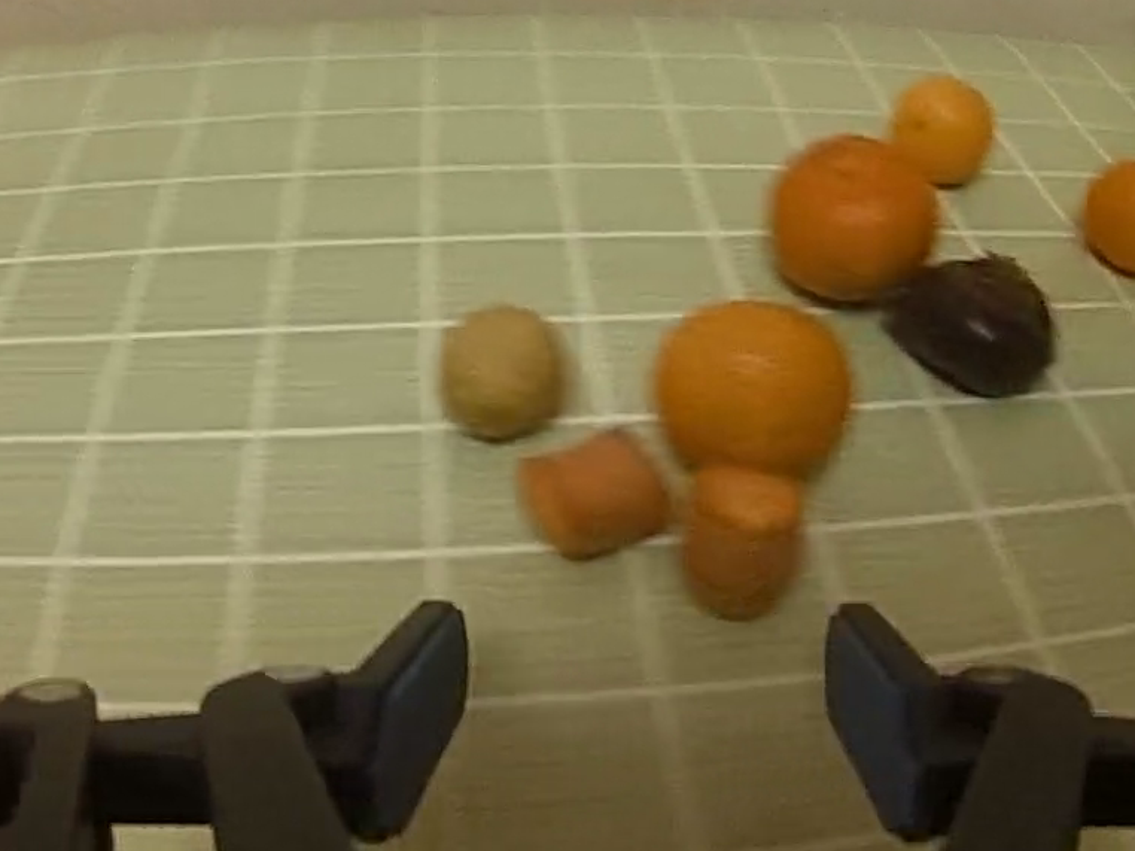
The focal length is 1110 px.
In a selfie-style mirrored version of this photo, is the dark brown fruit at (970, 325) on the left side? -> Yes.
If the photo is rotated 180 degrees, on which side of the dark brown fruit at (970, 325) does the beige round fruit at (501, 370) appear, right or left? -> Right.
